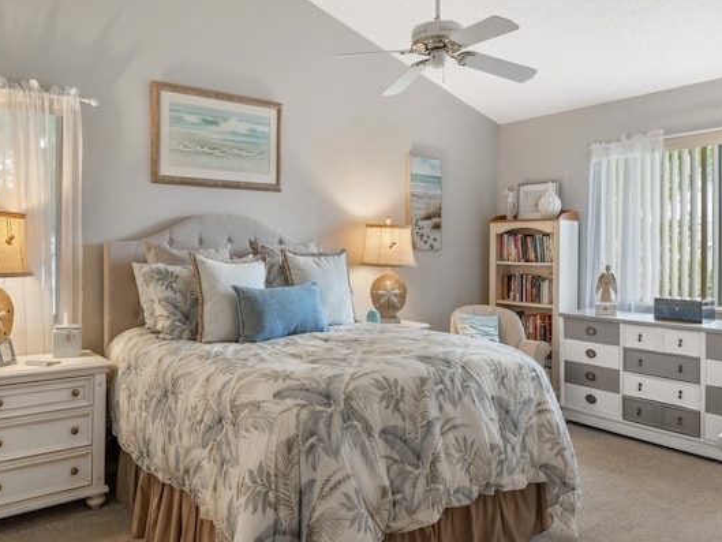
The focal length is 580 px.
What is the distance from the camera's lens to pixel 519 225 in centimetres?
489

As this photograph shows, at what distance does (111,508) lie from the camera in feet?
9.44

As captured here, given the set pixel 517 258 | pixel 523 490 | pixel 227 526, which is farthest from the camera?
pixel 517 258

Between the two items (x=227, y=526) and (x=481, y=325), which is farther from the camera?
(x=481, y=325)

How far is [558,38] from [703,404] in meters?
2.54

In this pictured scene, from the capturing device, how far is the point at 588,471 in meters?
3.42

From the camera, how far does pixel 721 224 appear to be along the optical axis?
4.01m

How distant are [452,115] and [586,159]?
119 cm

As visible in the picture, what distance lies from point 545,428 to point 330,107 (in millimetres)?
2817

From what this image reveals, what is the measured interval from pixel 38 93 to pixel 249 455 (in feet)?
7.92

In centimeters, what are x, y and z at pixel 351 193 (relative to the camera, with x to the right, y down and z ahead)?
(-8, -60, 444)

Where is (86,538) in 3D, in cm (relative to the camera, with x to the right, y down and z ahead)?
(-122, 118, 256)

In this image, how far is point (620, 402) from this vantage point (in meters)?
4.09

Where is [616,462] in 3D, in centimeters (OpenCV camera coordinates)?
(157, 117, 358)

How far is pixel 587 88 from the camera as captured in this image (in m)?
4.43

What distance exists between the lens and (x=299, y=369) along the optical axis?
6.88 ft

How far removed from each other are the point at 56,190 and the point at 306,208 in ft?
5.42

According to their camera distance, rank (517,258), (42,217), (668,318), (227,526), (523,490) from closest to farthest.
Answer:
(227,526)
(523,490)
(42,217)
(668,318)
(517,258)

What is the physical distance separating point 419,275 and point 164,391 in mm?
2837

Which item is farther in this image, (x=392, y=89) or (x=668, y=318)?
(x=668, y=318)

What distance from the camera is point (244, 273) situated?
3.09m

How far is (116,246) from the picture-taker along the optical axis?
328 cm

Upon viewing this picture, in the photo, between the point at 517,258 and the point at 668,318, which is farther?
the point at 517,258
